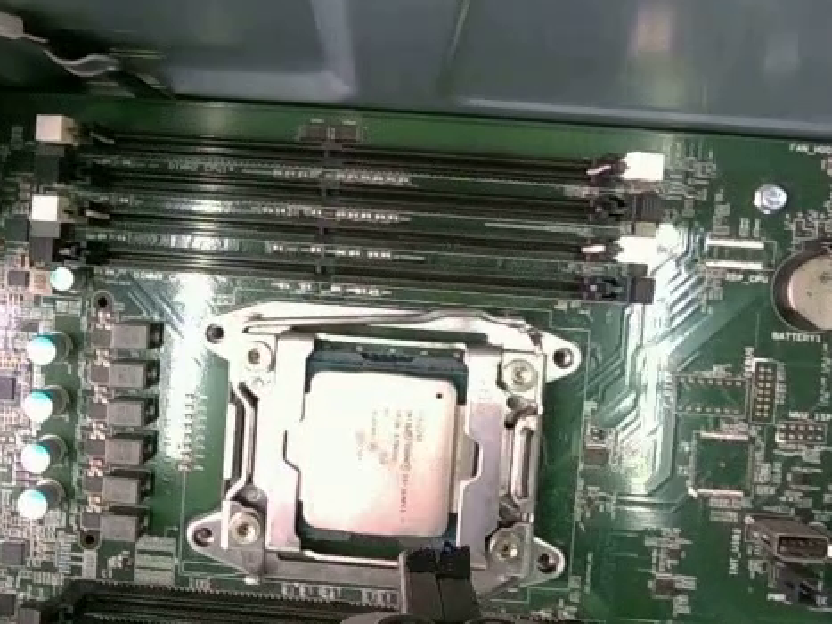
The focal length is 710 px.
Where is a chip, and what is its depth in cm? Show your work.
Pixel: (373, 446)
Endpoints: (290, 448), (452, 459)
Size in pixels = √((452 - 290)² + (459 - 448)²) = 162 px
Physical size ≈ 4.2 cm
Distance from the camera = focal length · physical size / size in pixels = 710 · 4.2 / 162 = 18.4 cm
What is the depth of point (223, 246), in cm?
19.1
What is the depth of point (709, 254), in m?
0.189
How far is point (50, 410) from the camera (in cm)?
18.6
